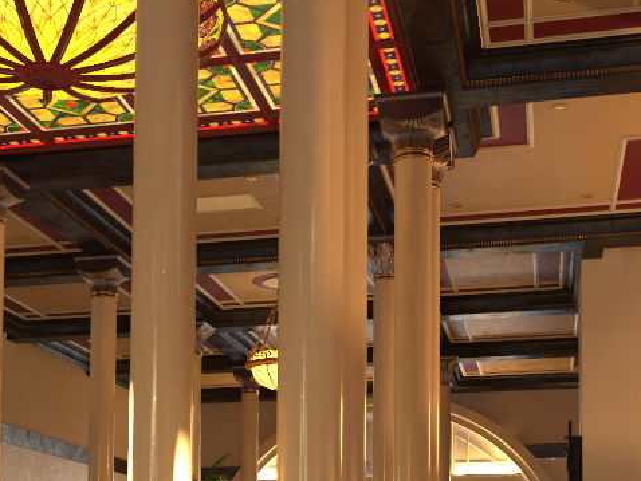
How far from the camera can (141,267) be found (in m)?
6.42

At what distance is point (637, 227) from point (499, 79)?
5.32 m

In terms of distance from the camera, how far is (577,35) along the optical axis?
1111 centimetres

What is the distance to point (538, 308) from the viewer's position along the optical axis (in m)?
19.7

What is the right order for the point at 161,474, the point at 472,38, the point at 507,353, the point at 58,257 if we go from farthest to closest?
the point at 507,353 → the point at 58,257 → the point at 472,38 → the point at 161,474

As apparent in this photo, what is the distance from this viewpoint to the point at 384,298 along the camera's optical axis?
609 inches

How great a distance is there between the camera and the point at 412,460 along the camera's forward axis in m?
10.6

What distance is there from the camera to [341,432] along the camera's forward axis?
6087 mm

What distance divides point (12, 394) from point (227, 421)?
8.21 m

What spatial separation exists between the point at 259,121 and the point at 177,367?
680 cm

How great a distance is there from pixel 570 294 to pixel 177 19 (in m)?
13.8

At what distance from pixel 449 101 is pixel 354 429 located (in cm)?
548

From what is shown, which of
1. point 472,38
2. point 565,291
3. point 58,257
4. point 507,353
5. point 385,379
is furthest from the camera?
point 507,353

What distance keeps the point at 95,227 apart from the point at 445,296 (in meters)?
6.75

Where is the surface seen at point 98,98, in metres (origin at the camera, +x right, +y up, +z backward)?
(-2.04, 1.24, -11.15)

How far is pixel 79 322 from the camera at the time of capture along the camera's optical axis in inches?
833

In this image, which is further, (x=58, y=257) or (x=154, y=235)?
(x=58, y=257)

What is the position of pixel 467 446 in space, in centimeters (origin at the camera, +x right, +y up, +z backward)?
(353, -480, -2734)

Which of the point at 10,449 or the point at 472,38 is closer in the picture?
the point at 472,38

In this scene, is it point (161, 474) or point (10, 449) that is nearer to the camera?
point (161, 474)

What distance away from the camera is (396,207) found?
11373 millimetres

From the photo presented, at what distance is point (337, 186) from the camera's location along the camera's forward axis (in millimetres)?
6412

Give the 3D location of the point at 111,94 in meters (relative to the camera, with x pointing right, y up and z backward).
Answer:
(-1.90, 1.26, -11.04)
